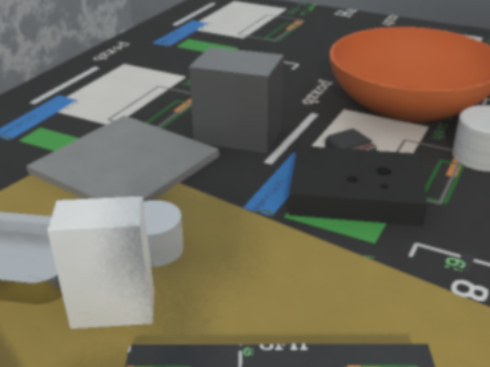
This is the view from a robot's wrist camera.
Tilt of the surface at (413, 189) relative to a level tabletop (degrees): 0
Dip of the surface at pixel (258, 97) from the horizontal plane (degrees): 90
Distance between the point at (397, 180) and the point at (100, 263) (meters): 0.191
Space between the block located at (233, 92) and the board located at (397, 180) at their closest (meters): 0.027
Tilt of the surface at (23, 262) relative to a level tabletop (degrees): 0
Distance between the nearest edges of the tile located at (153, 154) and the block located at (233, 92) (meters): 0.007
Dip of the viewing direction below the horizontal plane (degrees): 33
